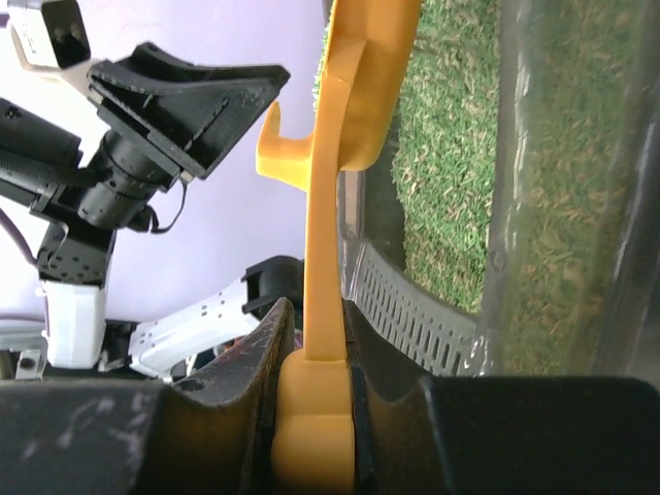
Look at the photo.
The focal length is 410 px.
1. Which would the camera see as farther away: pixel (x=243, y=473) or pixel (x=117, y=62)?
pixel (x=117, y=62)
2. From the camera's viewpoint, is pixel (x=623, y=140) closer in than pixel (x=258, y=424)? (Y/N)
N
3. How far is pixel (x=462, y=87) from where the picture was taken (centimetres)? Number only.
28.0
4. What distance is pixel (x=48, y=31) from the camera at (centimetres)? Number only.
26.2
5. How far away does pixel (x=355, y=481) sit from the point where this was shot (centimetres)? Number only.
7.2
